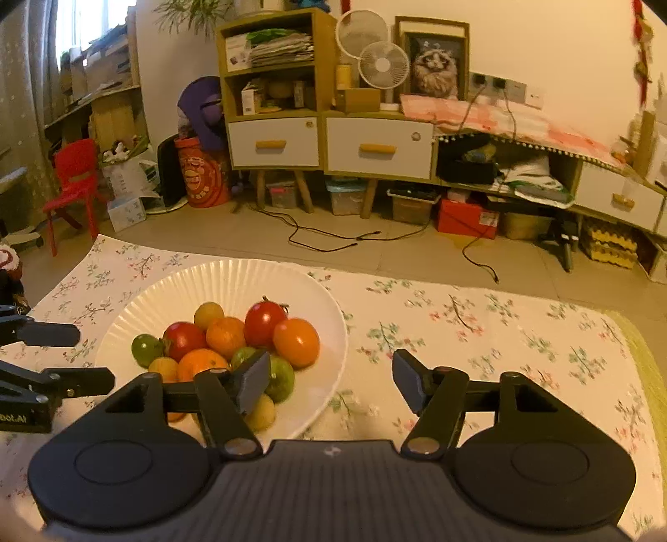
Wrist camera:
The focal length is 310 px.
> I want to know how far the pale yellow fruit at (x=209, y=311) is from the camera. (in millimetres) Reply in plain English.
The depth of the pale yellow fruit at (x=209, y=311) is 255 mm.
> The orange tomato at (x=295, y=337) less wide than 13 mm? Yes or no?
No
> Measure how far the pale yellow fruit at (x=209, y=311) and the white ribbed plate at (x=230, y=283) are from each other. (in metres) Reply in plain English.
From the pale yellow fruit at (x=209, y=311) to the white ribbed plate at (x=230, y=283) it is 0.046 m.
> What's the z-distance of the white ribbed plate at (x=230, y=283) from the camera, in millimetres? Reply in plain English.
Measured from the camera, the white ribbed plate at (x=230, y=283) is 293 mm away.
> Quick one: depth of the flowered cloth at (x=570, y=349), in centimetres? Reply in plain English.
The range from the camera to the flowered cloth at (x=570, y=349) is 23.3 cm.
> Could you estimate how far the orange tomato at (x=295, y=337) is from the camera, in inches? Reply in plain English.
Relative to the camera, the orange tomato at (x=295, y=337) sits at a depth of 8.3 in.
